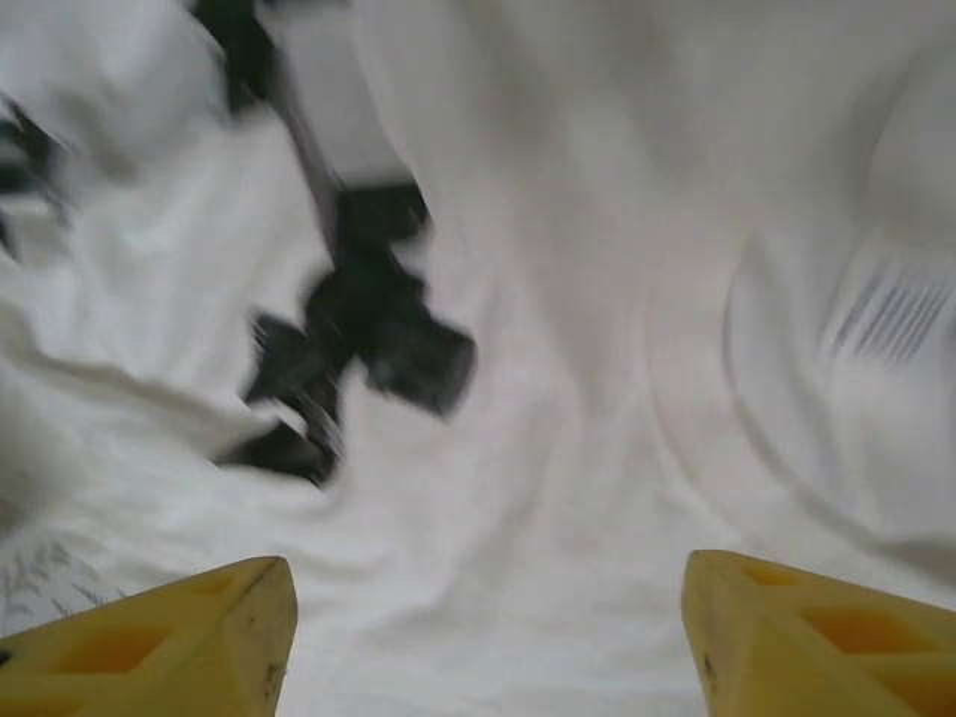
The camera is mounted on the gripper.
Question: Give me the fingertip distance to the cloth at (598, 450).
Answer: 0.12 meters.

Question: Give the two-axis move, ignoring depth, that centers the gripper on the collar label at (889, 314).
Answer: Right by 0.11 meters; up by 0.02 meters.

